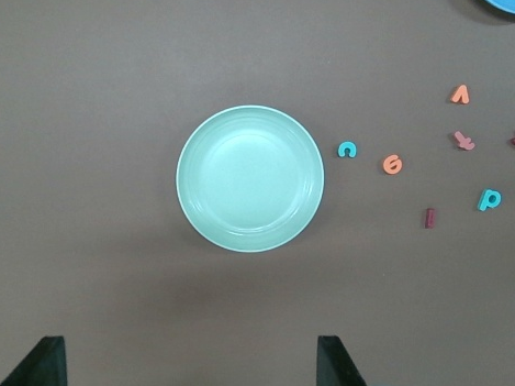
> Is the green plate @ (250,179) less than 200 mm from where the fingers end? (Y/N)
N
